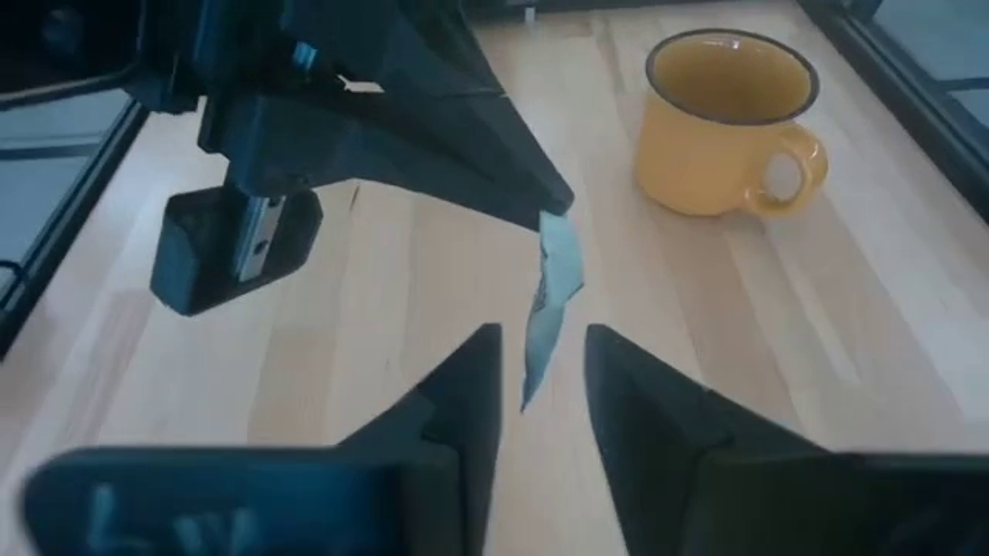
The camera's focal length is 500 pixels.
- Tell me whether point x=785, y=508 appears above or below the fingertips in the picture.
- below
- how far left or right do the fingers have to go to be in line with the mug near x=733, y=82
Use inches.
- 6.4 inches to the right
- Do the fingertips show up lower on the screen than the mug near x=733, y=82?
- yes
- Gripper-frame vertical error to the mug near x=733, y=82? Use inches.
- 2.4 inches up
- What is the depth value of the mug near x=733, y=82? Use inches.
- 14.2 inches
